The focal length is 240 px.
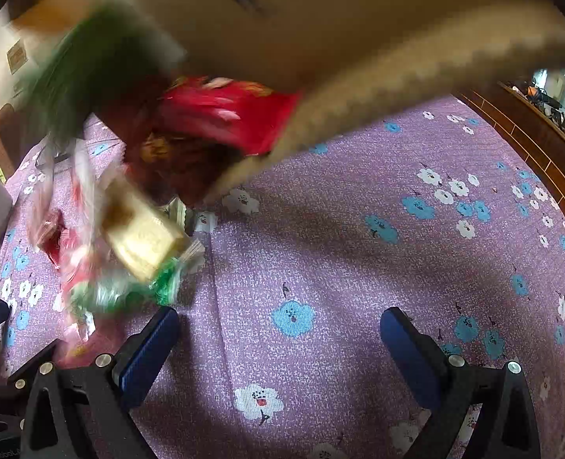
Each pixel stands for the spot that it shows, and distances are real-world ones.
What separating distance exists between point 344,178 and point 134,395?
0.586 feet

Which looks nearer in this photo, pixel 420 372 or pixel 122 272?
pixel 420 372

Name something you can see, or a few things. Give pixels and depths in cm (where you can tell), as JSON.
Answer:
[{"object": "dark red-brown packet", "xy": [181, 164]}, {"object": "green-and-white wrapper", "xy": [127, 290], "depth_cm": 10.6}, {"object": "pale yellow packet", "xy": [142, 239], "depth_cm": 11.3}, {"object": "green packet", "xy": [99, 62]}, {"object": "red packet", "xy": [225, 113]}, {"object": "tilted cardboard box", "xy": [322, 19]}]

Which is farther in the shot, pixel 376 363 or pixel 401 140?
pixel 401 140

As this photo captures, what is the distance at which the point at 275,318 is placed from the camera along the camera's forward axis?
0.11m

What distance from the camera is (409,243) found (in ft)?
0.46

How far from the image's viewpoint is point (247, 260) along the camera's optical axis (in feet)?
0.43

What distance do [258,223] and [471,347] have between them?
0.494 feet

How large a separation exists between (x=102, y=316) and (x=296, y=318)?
0.11 metres

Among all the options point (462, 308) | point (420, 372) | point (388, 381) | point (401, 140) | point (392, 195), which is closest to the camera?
point (420, 372)

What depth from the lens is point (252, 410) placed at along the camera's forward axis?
0.272 ft

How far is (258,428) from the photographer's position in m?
0.08

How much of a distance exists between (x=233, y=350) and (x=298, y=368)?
0.102ft

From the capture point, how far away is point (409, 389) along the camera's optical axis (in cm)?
8.5

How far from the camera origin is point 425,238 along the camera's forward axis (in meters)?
0.14

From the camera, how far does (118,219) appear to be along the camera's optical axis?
0.11 metres

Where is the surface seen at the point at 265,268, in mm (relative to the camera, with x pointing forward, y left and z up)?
(127, 9, -21)

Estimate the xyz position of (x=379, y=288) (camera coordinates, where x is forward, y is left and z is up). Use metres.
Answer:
(0.120, -0.053, -0.031)
